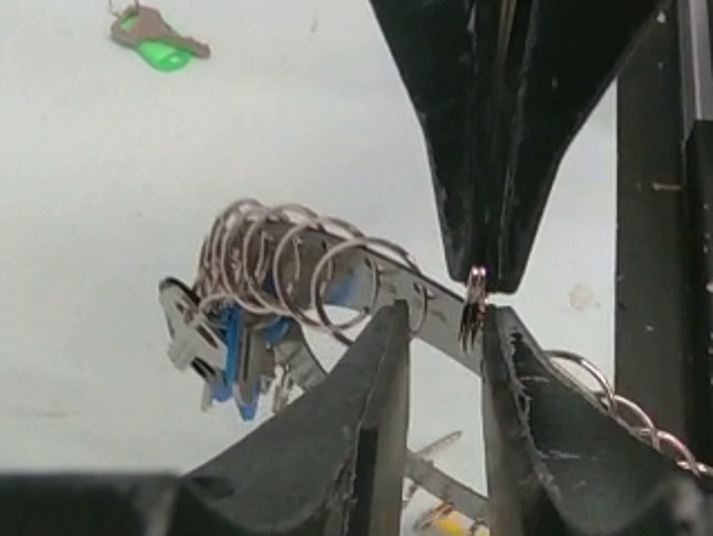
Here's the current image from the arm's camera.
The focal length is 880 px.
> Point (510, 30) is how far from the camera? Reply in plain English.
Point (510, 30) is at a depth of 11 cm.
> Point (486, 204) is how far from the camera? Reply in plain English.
Point (486, 204) is at a depth of 13 cm.
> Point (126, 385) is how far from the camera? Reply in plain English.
Point (126, 385) is at a depth of 37 cm.
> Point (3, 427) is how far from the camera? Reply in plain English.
Point (3, 427) is at a depth of 36 cm.
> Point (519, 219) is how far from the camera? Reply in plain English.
Point (519, 219) is at a depth of 13 cm.
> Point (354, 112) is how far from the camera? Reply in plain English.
Point (354, 112) is at a depth of 44 cm.
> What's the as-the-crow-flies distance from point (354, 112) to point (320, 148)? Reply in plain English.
The direct distance between point (354, 112) and point (320, 148) works out to 3 cm.
